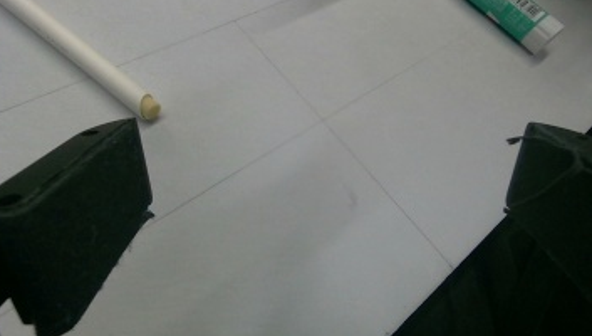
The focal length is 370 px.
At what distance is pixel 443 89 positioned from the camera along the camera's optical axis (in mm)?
243

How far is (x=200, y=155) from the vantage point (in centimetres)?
19.3

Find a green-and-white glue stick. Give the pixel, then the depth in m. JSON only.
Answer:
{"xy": [503, 5], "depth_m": 0.267}

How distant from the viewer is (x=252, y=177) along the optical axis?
0.629 ft

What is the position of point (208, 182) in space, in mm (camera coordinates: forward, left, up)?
(187, 44, -7)

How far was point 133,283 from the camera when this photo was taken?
0.160 metres

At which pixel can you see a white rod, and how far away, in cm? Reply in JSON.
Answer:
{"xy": [61, 41], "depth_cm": 20.4}

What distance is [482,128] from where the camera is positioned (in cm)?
23.3

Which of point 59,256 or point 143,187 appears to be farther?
point 143,187

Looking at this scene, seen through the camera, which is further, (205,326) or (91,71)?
(91,71)

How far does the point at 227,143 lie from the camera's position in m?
0.198

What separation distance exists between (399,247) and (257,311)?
7.9cm

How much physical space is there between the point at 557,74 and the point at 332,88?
0.182 m

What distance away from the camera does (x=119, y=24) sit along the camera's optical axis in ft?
0.733

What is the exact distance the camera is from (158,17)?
0.231m

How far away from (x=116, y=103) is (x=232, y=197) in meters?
0.083

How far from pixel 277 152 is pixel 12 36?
0.164 meters

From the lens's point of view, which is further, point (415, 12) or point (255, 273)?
point (415, 12)

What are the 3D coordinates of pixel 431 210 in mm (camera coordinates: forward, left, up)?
(200, -76, -24)
